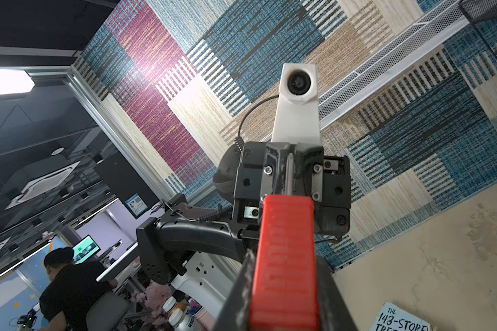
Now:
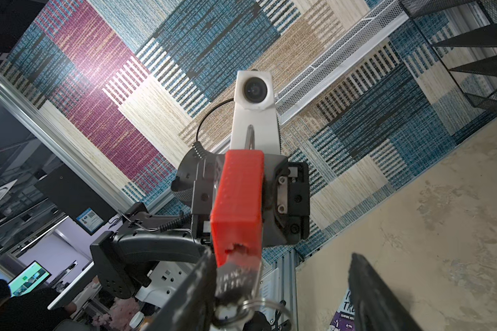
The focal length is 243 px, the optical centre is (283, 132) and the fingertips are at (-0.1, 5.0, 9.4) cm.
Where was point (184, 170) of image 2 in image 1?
[225, 164]
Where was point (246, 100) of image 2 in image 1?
[290, 92]
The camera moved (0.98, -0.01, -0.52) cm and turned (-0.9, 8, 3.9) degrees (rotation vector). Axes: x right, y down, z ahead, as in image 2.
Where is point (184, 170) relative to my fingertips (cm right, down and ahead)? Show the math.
Match in image 1: (225, 164)
Lens distortion: small
With the camera's turn undone = (225, 164) rotated by (0.9, -8, -3.9) degrees = (190, 167)
Parallax in x = 190 - 184 = 6 px, too small to triangulate
Depth ≈ 28.4 cm
Right of the camera ≈ -11.6 cm
Down from the camera ≈ 4.1 cm
From the fingertips = (right, down, depth) - fingertips = (-11.6, 4.1, 28.4) - (-0.1, 5.0, 9.4) = (-11.5, -0.9, 19.0) cm
Between the fingers? no
